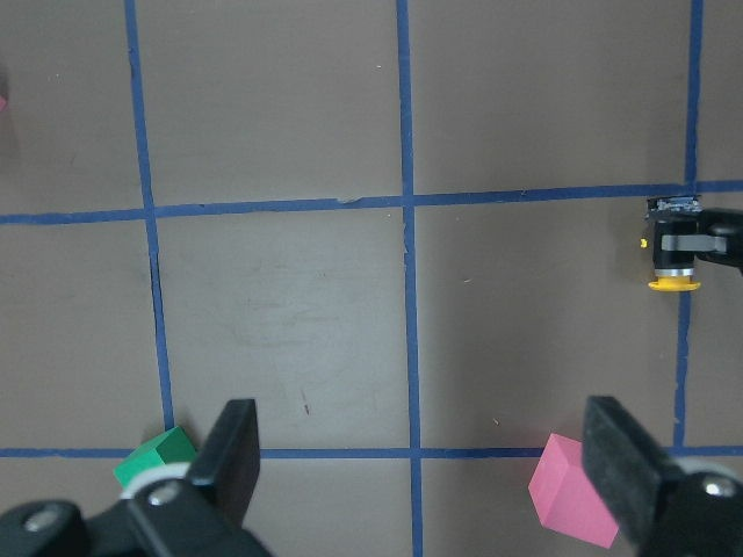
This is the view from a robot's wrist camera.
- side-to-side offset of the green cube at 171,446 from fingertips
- Roughly 21.5 centimeters left for the green cube at 171,446.
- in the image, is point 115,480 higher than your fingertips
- No.
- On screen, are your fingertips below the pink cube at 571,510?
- No.
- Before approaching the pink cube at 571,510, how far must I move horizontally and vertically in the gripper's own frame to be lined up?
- The alignment correction needed for the pink cube at 571,510 in the gripper's own frame is 14.0 centimeters right and 20.9 centimeters down.
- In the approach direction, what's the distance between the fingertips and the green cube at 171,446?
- 31.2 centimeters from the fingertips.
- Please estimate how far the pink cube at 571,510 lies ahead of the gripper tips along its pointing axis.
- Close to 25.3 centimeters.
